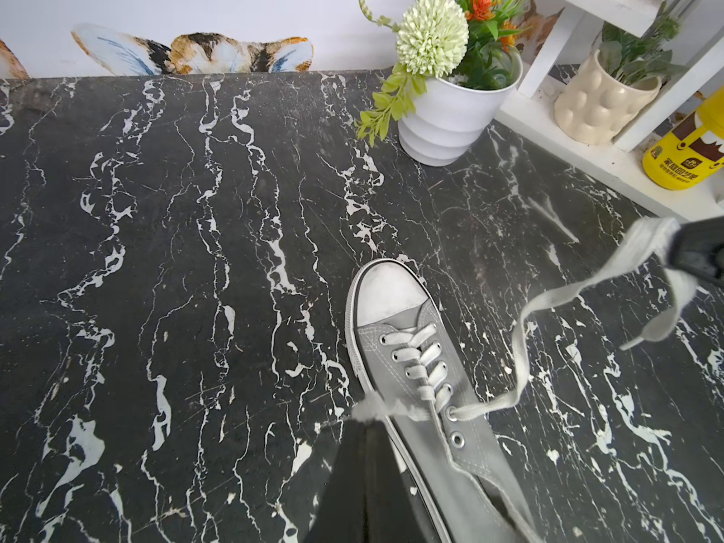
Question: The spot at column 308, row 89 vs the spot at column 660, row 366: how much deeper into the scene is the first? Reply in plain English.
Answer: Estimated 112 millimeters.

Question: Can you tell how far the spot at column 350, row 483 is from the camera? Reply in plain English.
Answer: It's about 70 millimeters away.

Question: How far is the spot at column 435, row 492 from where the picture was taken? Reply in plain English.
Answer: Around 221 millimeters.

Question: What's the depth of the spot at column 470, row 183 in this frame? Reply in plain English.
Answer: Close to 394 millimeters.

